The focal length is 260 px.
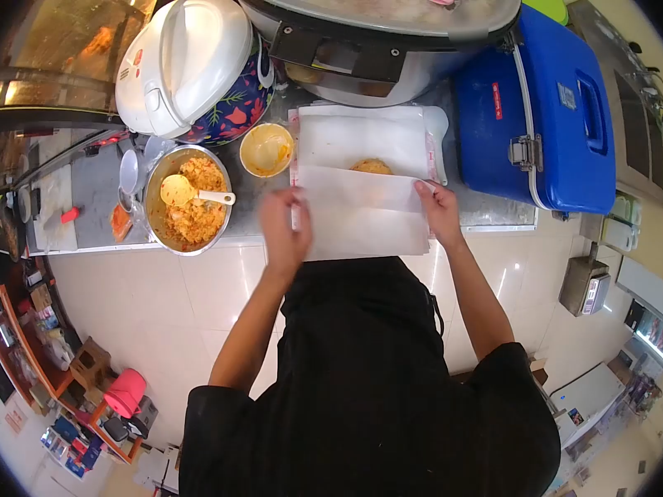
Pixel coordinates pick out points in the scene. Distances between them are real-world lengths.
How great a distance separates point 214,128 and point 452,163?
1.555 ft

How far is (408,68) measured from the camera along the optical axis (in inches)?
12.86

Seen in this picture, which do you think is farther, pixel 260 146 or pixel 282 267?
pixel 260 146

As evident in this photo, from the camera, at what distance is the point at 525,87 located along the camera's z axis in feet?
0.688

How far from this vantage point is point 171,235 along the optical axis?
462 millimetres

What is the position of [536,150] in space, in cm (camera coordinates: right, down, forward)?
(25.7, -12.4, 22.5)

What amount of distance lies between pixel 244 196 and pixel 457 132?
0.479 meters

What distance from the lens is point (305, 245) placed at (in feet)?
1.297

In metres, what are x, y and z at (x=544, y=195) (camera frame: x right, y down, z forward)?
(0.271, -0.068, 0.235)

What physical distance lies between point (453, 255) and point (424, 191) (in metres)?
0.128

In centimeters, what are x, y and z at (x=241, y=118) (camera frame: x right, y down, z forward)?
(-15.5, -22.2, 37.6)

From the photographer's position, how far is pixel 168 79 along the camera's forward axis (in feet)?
0.771

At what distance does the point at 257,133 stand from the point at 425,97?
35.4cm

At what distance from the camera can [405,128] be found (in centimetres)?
45.9

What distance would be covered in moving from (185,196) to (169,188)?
0.048 m

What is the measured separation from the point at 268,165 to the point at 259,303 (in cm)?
26.0

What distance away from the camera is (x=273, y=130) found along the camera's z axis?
45.1cm

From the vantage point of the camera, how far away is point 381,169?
44.2 cm

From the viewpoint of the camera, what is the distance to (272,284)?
1.297 ft
